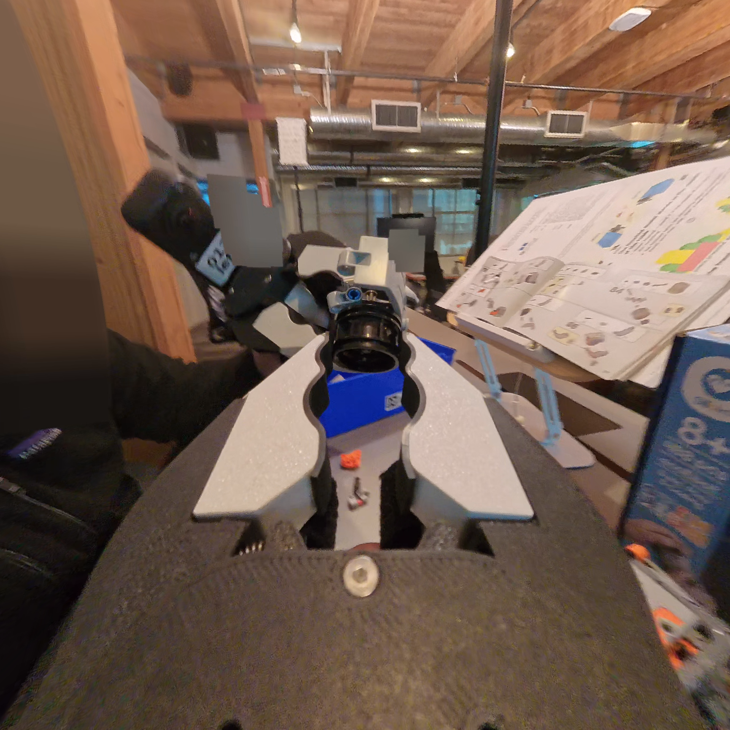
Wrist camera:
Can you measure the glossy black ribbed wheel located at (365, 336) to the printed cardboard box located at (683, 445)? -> Somewhere around 28.2 cm.
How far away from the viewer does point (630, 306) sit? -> Roughly 31.2 cm.
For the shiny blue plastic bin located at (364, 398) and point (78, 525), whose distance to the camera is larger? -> Probably the shiny blue plastic bin located at (364, 398).
